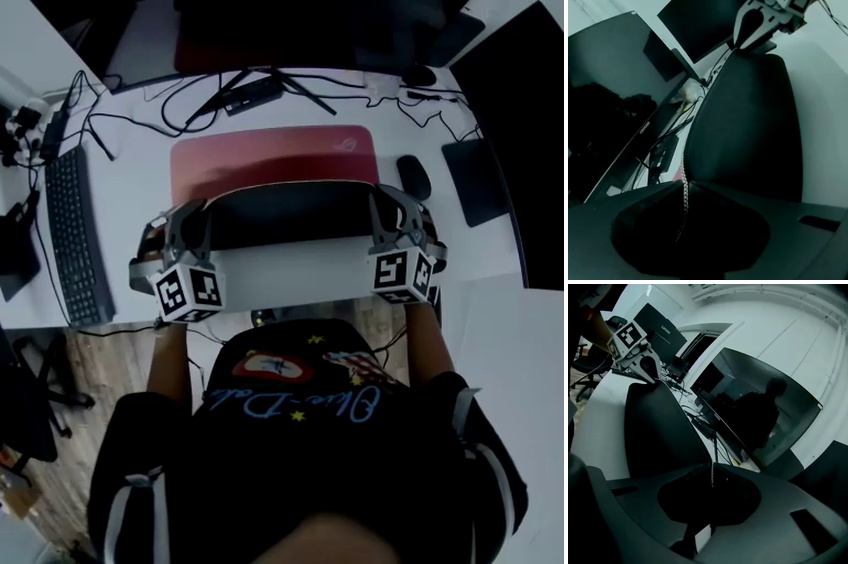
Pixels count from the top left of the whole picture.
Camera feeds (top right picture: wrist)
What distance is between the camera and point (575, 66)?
17.4 centimetres

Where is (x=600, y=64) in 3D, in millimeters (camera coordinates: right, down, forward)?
(-283, -201, 226)

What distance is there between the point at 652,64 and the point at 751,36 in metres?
0.32

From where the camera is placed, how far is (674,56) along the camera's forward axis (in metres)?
0.42

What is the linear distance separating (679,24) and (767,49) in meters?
0.41

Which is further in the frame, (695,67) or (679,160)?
(695,67)

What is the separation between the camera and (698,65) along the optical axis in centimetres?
78.2

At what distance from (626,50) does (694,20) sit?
14.06 inches

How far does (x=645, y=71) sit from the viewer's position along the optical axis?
0.33m

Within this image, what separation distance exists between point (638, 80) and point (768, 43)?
0.59m

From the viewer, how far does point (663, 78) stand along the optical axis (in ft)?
1.27

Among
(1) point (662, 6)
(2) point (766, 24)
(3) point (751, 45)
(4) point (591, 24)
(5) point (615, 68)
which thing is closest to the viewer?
(2) point (766, 24)

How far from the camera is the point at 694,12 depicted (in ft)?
1.28

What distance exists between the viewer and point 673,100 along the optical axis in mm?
504

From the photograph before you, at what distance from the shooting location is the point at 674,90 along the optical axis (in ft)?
1.39

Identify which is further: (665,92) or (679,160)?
(665,92)

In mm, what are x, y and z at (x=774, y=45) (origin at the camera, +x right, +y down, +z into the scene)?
(301, -382, 433)
